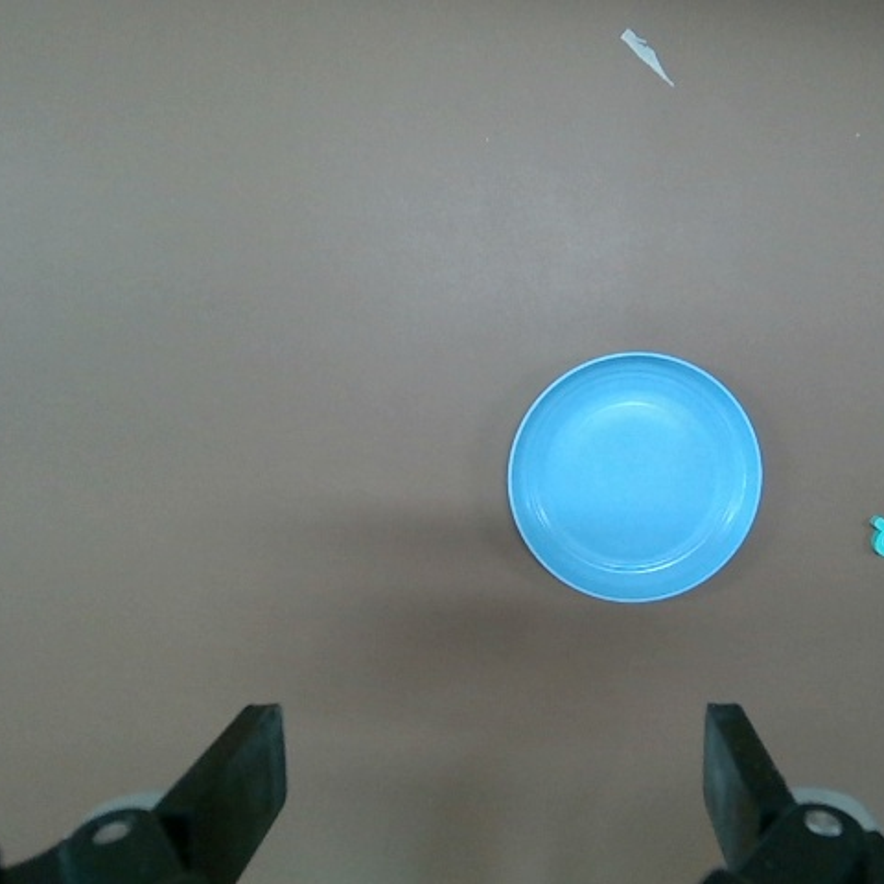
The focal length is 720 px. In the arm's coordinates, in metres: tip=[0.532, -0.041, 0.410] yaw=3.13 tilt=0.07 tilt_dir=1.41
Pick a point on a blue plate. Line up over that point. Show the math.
Blue plate: pixel (636, 455)
Going straight down, the gripper lands at: (533, 450)
Offset right in the image ≈ 0.081 m
Offset up in the image ≈ -0.007 m
Image right, in the arm's axes = (cos(yaw), sin(yaw)) = (cos(3.13), sin(3.13)) = (-1.000, 0.012)
Image up, in the arm's axes = (-sin(yaw), cos(yaw)) = (-0.012, -1.000)
Move = offset right × image right + offset up × image up = 0.081 × (-1.000, 0.012) + (-0.007) × (-0.012, -1.000) = (-0.081, 0.008) m
Target = tip + move = (0.532, -0.041) + (-0.081, 0.008) = (0.451, -0.033) m
Length of the move = √((-0.081)² + 0.008²) = 0.081 m
Lined up before moving (within 0.02 m)? 0.081 ≥ 0.02, so no
